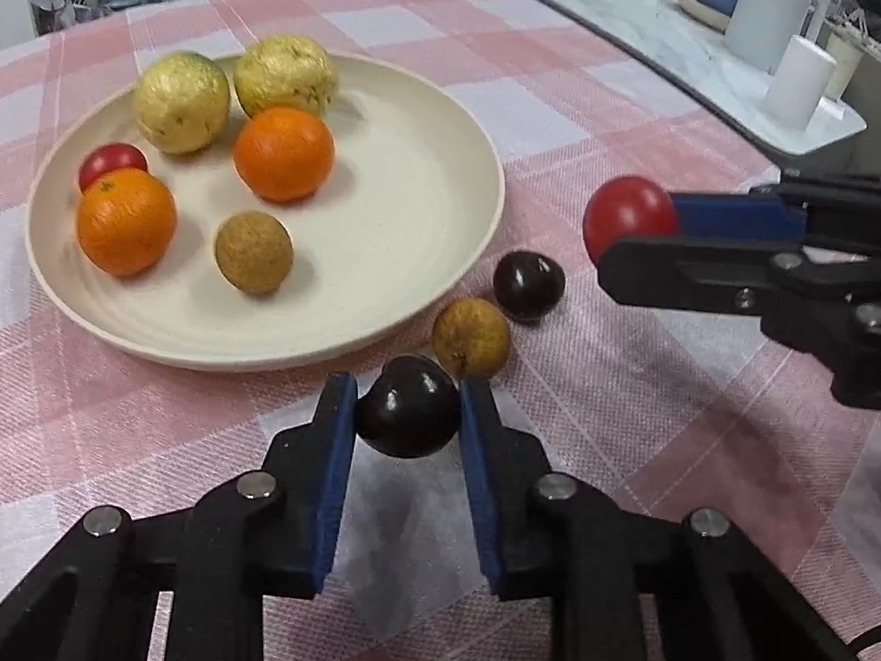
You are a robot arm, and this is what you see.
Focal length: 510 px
Input: Two claims: the small red tomato near 111,164 is to the left of the small brown fruit near 255,252, or the small red tomato near 111,164 is to the right of the small brown fruit near 255,252, from the camera's view. Which direction appears in the true claim: right or left?
A) left
B) right
Output: A)
Input: If the arm carries something sideways from the small red tomato near 111,164 to the small brown fruit near 255,252, which direction does it move across the picture, left or right?
A) left
B) right
Output: B)
Input: Suppose the image is a map with north at the bottom. Is the small brown fruit near 255,252 north of the dark plum?
A) no
B) yes
Output: A)
Input: Relative to the small brown fruit near 255,252, does the dark plum belong to the foreground or the background of the shot?
A) the background
B) the foreground
Output: B)
